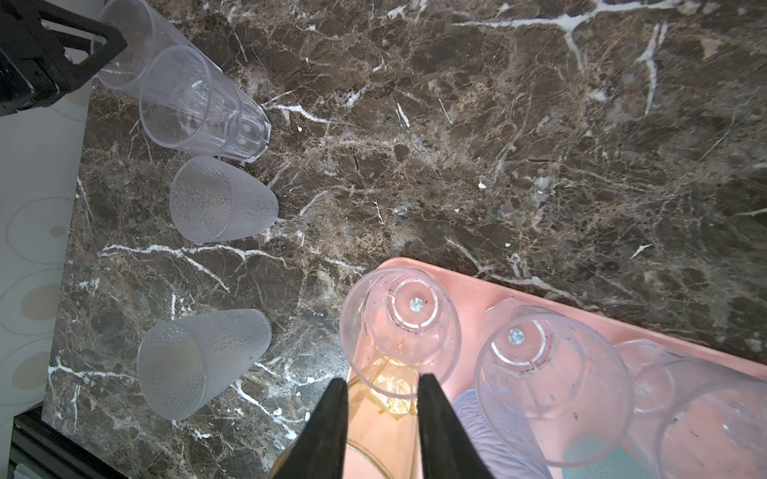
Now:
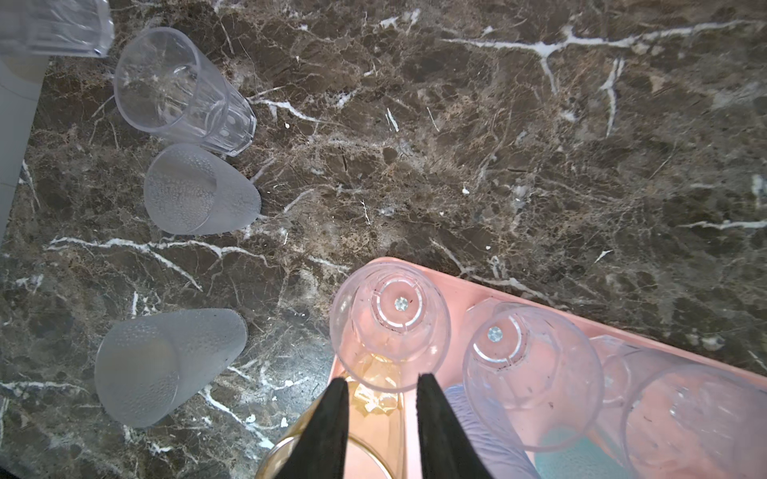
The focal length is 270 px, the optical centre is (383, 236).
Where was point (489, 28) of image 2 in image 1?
[505, 5]
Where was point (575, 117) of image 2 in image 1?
[606, 96]
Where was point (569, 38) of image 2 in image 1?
[599, 6]
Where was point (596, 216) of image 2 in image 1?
[632, 207]
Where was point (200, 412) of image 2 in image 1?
[233, 403]
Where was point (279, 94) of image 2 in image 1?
[290, 97]
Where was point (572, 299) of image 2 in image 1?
[604, 299]
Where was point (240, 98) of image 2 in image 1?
[254, 105]
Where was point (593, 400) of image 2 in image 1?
[622, 416]
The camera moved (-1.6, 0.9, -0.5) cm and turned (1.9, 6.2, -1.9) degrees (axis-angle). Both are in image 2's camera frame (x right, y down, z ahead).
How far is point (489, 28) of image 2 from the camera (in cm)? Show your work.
In image 1: (505, 5)
Lens distortion: small, but non-square pixels can throw off triangulation
Depth by eye ≈ 27.4 cm
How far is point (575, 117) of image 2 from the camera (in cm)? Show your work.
In image 1: (606, 96)
Lens distortion: small
Without the rotation = (606, 96) rotated by (-1.9, -6.2, 1.9) degrees = (562, 124)
Disparity in x = 562 − 575 = -13 px
Pixels from centre = 562 − 383 = 179 px
Depth = (focal length × move right − pixels from centre × move ahead) / disparity = (270 × (-1.6) − 179 × (-0.5)) / (-13) = (-432 − (-89.5)) / (-13) = -342.5 / (-13) = 26.3 cm
